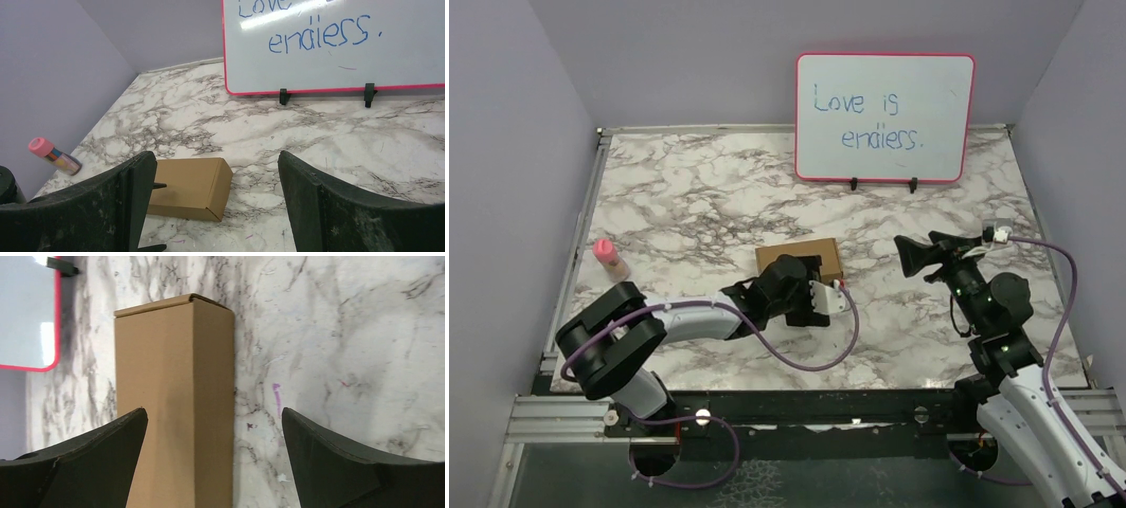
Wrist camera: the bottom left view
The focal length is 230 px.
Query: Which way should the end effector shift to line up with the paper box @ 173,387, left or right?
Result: left
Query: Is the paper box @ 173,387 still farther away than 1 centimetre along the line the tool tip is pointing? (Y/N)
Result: Y
